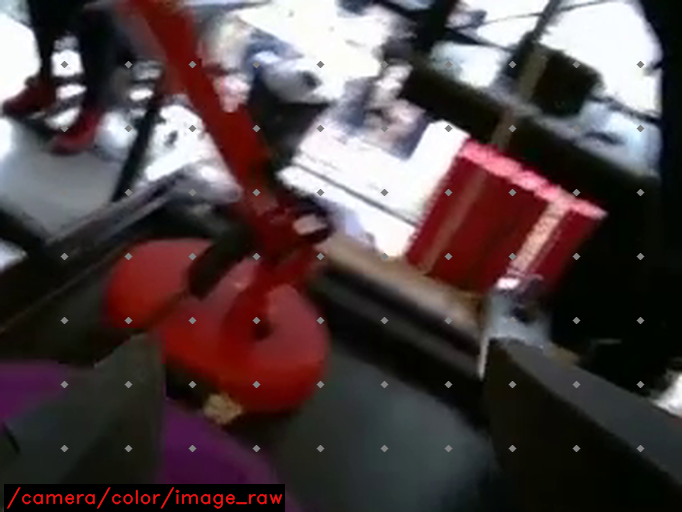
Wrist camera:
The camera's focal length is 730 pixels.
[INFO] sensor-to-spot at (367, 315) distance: 564 mm
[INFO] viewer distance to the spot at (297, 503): 380 mm
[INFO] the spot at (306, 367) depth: 445 mm
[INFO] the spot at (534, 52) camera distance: 1056 mm
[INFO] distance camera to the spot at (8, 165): 2182 mm
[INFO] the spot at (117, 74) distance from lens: 2284 mm
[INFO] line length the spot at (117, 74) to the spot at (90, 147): 320 mm
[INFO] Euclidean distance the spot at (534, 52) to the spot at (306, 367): 764 mm
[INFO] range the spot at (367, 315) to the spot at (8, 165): 1972 mm
